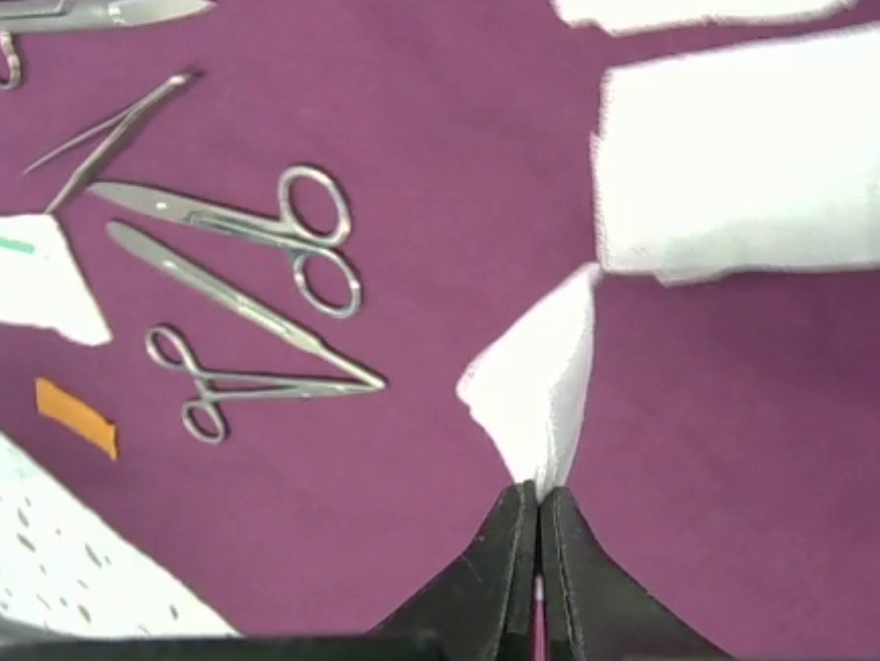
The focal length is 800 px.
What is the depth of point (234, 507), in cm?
38.0
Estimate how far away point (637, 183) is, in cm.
19.0
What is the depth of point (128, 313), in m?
0.34
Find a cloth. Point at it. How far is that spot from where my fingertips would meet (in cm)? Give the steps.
Where the fingertips would meet: pixel (539, 502), depth ≈ 14.9 cm
Cloth: pixel (767, 155), depth ≈ 17.4 cm
Forward = object depth - fingertip depth = 17.4 - 14.9 = 2.5 cm
Right of the fingertips ≈ 4.9 cm
Down from the fingertips ≈ -7.3 cm
Straight-line distance = √(forward² + right² + down²) = √(2.5² + 4.9² + (-7.3)²) = 9.1 cm
